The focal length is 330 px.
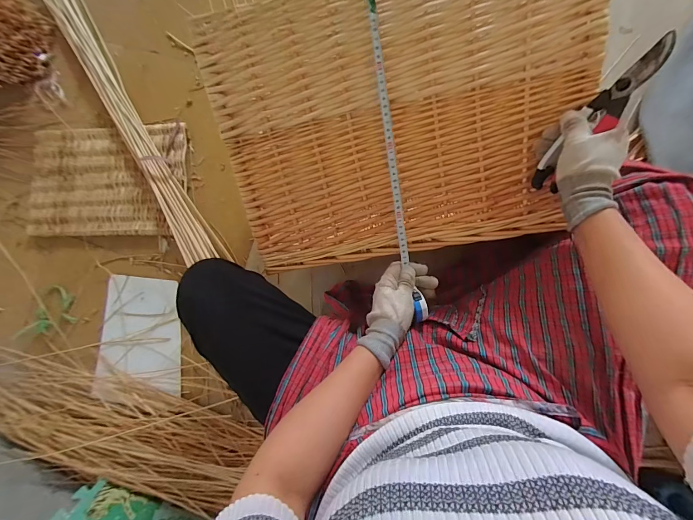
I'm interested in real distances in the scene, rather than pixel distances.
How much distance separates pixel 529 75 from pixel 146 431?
1087 mm

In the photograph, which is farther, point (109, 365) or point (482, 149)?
point (109, 365)

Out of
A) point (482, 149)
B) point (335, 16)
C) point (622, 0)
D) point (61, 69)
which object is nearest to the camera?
point (335, 16)

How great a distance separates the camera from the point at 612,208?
37.7 cm

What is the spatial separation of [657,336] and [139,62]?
1.249 metres

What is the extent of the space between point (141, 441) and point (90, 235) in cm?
58.1

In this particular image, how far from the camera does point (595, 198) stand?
38.0 centimetres

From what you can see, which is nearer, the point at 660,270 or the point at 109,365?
the point at 660,270

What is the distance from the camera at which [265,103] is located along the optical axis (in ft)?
1.513

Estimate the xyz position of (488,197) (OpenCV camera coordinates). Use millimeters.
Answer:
(217, -96, 497)

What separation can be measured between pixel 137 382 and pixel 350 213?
0.784 meters

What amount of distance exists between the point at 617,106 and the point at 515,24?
6.23 inches

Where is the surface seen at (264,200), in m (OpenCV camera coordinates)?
(-0.131, -0.095, 0.520)

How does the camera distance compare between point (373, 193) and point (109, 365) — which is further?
point (109, 365)

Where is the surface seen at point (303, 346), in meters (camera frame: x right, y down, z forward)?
(-0.063, 0.127, 0.478)

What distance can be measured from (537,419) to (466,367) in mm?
102

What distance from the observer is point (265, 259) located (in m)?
0.557

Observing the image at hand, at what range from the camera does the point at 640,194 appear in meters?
0.443

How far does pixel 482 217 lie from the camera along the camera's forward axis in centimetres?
50.9

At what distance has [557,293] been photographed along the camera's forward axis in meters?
0.450

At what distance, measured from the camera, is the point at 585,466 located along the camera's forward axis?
260 mm

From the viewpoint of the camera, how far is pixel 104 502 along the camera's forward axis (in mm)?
765

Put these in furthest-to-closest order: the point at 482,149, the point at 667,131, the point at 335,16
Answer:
the point at 667,131 > the point at 482,149 > the point at 335,16
